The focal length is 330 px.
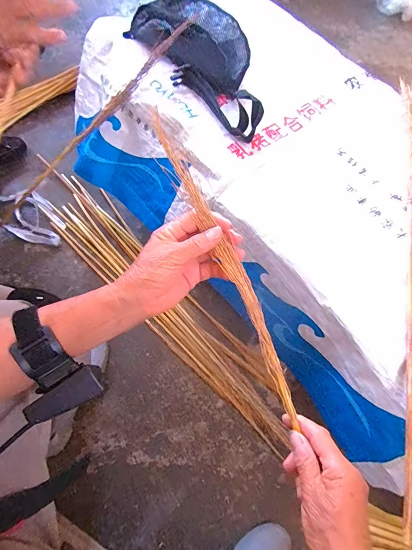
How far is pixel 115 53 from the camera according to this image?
0.77 m

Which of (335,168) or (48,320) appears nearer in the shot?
(48,320)

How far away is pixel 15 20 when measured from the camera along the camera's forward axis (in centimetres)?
37.0

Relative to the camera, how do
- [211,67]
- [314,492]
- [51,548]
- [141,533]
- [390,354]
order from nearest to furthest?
1. [314,492]
2. [51,548]
3. [390,354]
4. [141,533]
5. [211,67]

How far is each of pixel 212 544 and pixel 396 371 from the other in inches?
17.66

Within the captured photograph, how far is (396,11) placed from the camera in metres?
1.23

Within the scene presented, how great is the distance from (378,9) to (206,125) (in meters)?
1.17

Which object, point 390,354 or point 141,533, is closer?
point 390,354

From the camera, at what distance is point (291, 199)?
562mm

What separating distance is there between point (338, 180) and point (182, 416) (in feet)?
1.80

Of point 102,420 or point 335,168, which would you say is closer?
point 335,168

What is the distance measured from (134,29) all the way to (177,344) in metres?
0.69

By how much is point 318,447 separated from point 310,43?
31.80 inches

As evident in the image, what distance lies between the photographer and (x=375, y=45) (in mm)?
1179

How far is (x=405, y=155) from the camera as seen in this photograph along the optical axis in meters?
0.59

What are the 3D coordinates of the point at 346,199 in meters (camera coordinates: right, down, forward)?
(0.243, -0.131, 0.565)

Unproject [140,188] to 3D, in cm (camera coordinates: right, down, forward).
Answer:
(-14.6, -19.1, 72.7)

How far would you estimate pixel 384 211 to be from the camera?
0.56 m

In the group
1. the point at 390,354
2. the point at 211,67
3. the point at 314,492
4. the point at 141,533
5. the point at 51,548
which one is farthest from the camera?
the point at 211,67

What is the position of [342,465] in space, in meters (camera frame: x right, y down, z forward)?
(0.121, 0.168, 0.285)

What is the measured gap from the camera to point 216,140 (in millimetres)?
602

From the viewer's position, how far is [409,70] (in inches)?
44.59

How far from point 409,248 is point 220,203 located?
1.036 feet
